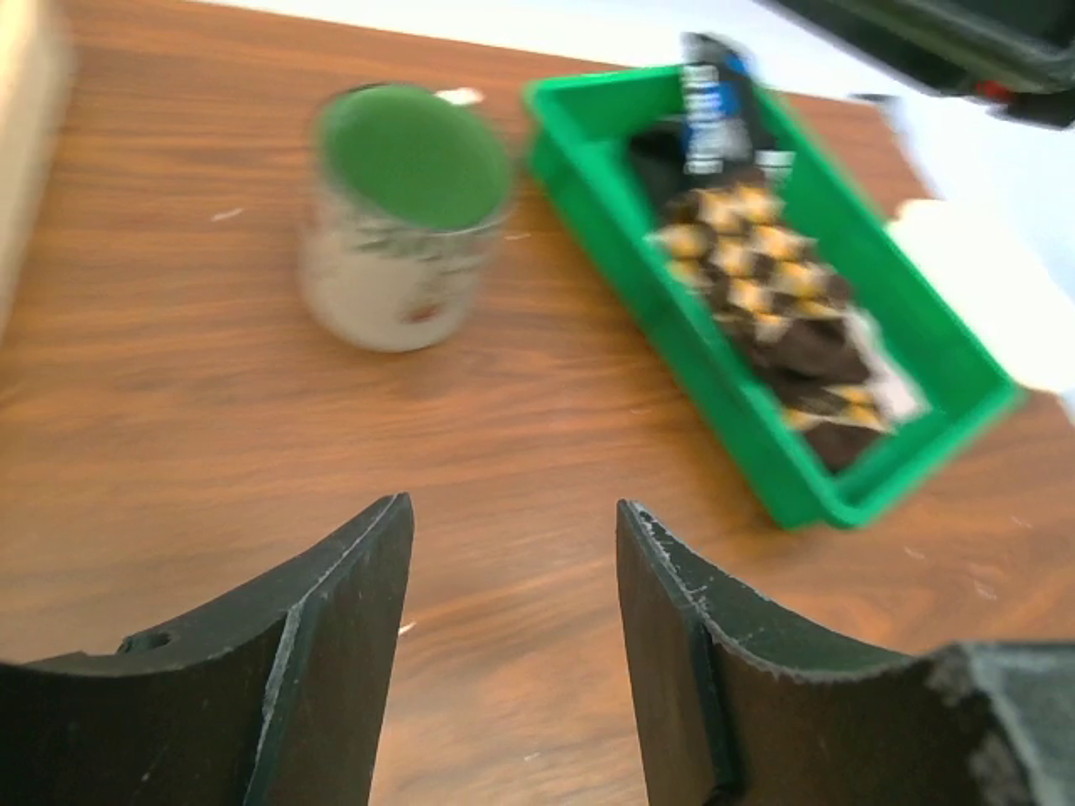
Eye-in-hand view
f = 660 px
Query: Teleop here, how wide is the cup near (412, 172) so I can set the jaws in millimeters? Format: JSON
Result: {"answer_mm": 97}
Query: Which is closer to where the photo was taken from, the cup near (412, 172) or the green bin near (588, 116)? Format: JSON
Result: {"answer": "cup"}
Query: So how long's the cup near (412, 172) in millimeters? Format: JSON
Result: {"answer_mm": 145}
